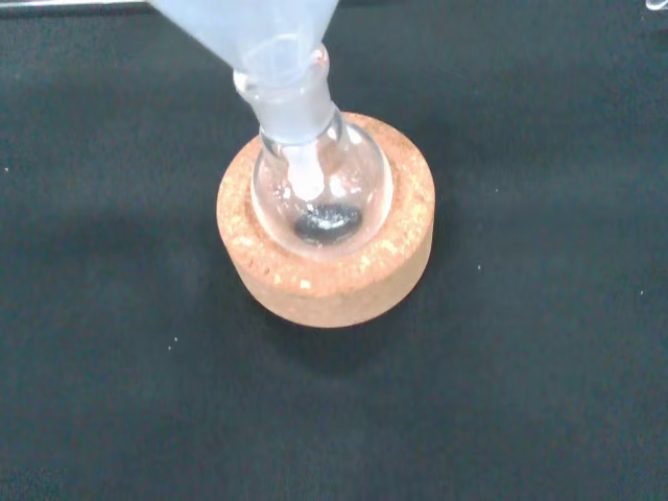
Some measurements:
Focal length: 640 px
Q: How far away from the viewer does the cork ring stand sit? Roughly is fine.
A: 22 cm
